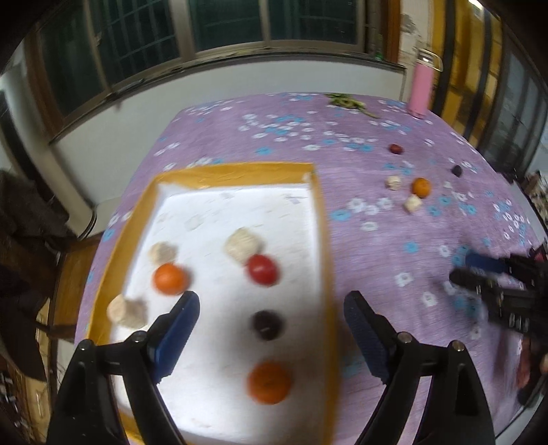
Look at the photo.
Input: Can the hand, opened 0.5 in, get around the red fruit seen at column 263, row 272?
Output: No.
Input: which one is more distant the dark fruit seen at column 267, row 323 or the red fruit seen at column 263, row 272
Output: The red fruit.
